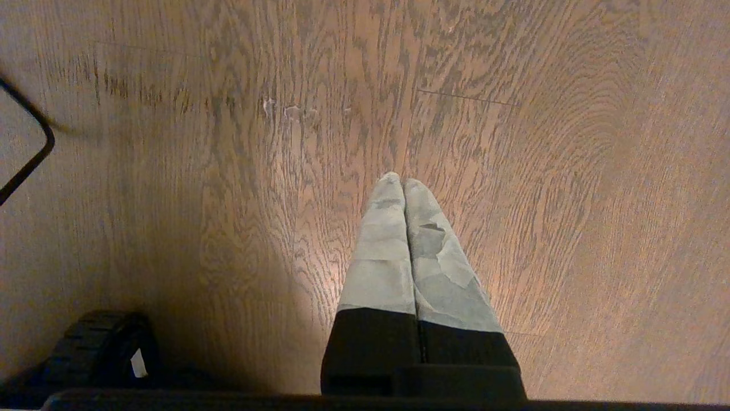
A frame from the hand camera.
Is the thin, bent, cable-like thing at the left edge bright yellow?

No, it's black.

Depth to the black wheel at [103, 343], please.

45.8 centimeters

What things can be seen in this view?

Gripper fingers, wooden floor, black wheel, black cable

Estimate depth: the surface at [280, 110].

47.0 centimeters

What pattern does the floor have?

Wood grain

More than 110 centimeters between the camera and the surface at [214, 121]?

No

